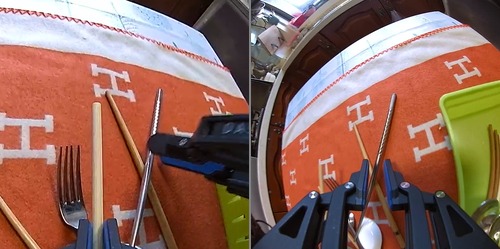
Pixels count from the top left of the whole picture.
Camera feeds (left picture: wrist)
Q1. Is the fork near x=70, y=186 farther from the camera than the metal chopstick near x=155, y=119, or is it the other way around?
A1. The metal chopstick lies farther out.

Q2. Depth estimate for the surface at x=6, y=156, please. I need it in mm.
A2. 156 mm, roughly.

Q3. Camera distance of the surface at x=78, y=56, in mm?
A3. The camera is 253 mm from the surface at x=78, y=56.

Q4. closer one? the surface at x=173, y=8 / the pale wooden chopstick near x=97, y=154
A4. Should be the pale wooden chopstick near x=97, y=154.

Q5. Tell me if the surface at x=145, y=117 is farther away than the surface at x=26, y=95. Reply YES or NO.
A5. YES

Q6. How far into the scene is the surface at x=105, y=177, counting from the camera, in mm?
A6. That's 187 mm.

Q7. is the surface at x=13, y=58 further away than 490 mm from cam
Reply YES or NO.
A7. NO

